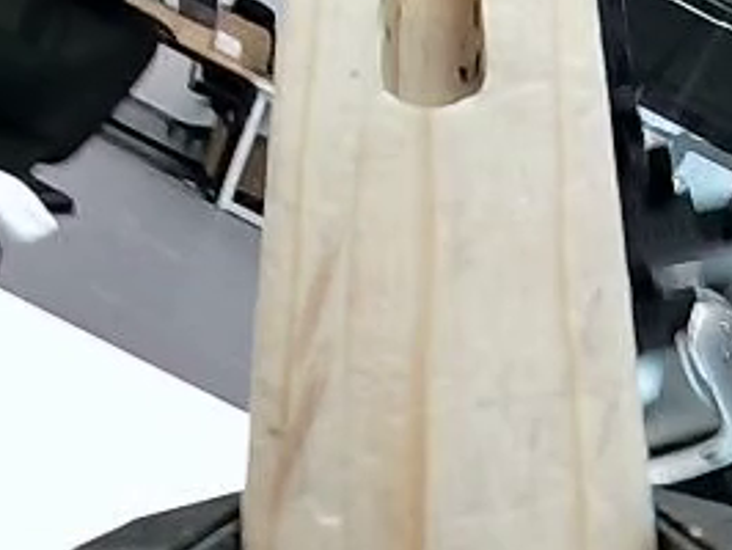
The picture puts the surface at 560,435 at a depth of 8.0 centimeters.
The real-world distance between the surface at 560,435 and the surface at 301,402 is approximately 2.7 centimeters.
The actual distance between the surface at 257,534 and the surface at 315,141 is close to 4.7 centimeters.
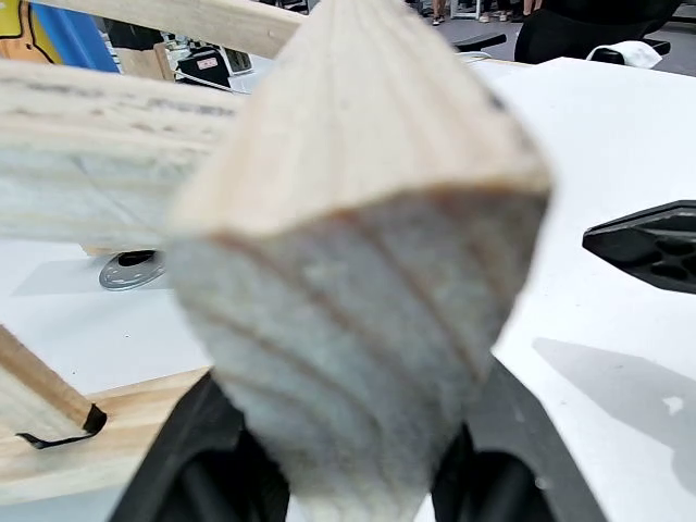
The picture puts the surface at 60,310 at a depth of 23.6 centimeters.
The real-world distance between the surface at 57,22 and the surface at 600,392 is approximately 52.7 centimeters.
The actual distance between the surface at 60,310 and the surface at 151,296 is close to 6.9 centimeters.
